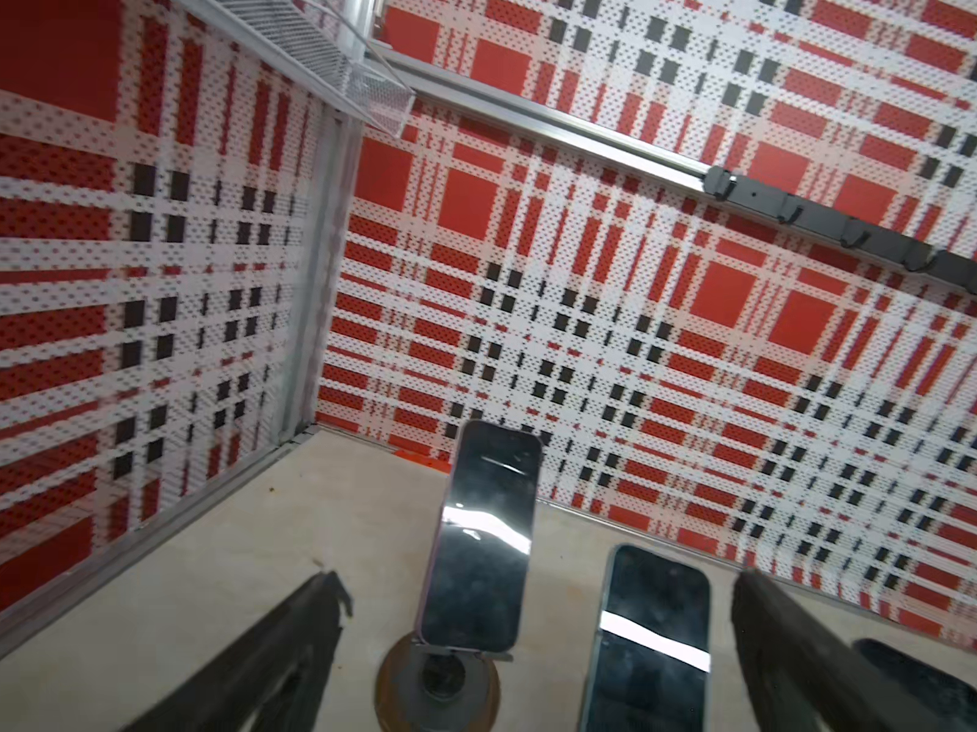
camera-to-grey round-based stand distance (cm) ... 29.8
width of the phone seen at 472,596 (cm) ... 6.9
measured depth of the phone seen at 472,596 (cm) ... 28.8
